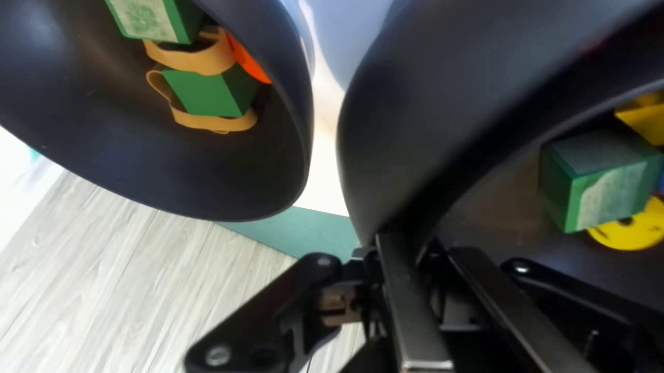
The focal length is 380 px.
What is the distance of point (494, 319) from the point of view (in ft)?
0.31

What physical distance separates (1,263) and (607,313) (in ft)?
4.41

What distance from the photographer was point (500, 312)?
9.1 centimetres

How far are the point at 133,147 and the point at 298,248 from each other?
118.7 centimetres

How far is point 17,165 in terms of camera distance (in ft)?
0.80

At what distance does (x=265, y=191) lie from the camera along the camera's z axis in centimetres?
20.4

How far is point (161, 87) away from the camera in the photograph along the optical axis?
0.21 meters

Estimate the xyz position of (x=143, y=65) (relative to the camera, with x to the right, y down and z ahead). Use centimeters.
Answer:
(-10.7, -7.0, 21.5)

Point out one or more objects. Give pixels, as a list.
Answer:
- green block (596,179)

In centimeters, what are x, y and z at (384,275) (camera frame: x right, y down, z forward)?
(1.4, 2.4, 10.3)

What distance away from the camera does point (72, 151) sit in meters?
0.21

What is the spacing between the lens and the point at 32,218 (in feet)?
3.61

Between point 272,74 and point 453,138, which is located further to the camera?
point 272,74

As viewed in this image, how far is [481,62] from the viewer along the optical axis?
0.09m

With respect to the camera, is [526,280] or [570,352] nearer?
[570,352]

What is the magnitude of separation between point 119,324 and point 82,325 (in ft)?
0.29

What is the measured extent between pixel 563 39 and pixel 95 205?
1.37 meters

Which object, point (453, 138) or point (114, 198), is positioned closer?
point (453, 138)
